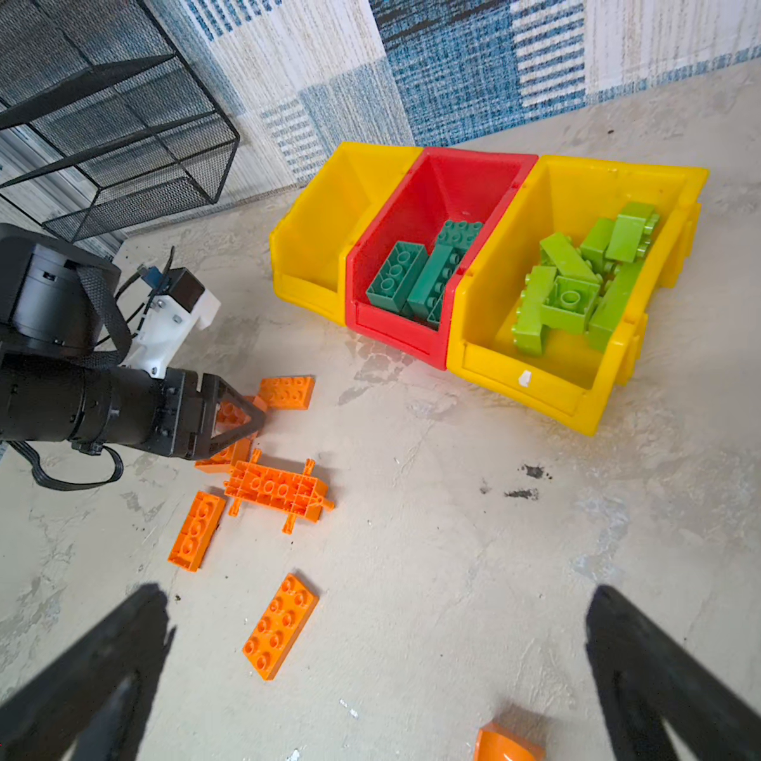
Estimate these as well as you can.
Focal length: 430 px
If I rotate the picture 270 degrees clockwise, is the gripper below or above the orange brick at (276, 632)? Above
To blur out the yellow bin at (571, 191) for privacy, which half of the image can stay sharp, left or right? Left
